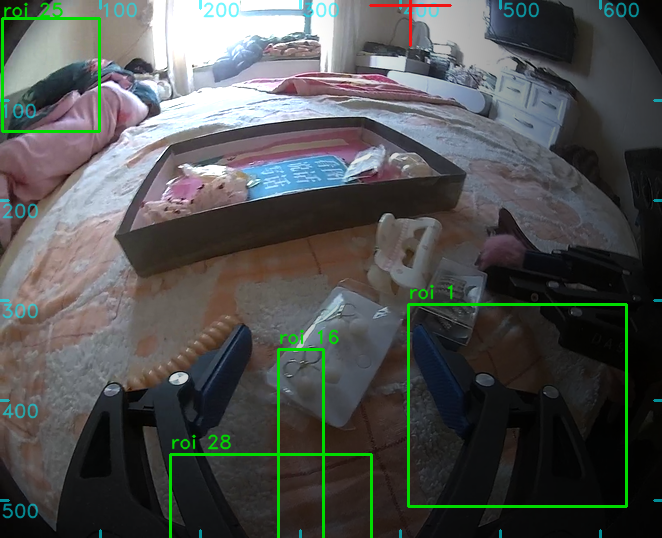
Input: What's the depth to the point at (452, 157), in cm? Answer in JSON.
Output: {"answer_cm": 34.9}
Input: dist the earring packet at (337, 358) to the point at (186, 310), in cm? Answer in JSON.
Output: {"answer_cm": 9.7}
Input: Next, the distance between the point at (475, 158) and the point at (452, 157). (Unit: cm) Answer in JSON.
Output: {"answer_cm": 5.4}
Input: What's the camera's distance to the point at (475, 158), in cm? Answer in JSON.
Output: {"answer_cm": 35.7}
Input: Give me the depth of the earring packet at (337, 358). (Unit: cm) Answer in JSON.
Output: {"answer_cm": 10.5}
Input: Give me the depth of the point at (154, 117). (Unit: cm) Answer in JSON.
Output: {"answer_cm": 71.8}
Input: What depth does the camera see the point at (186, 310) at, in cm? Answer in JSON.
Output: {"answer_cm": 13.7}
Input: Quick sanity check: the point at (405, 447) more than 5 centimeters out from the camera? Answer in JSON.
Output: {"answer": true}
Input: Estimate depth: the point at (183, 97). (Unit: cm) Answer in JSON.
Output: {"answer_cm": 112.4}
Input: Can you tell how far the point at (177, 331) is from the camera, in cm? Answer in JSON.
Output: {"answer_cm": 12.5}
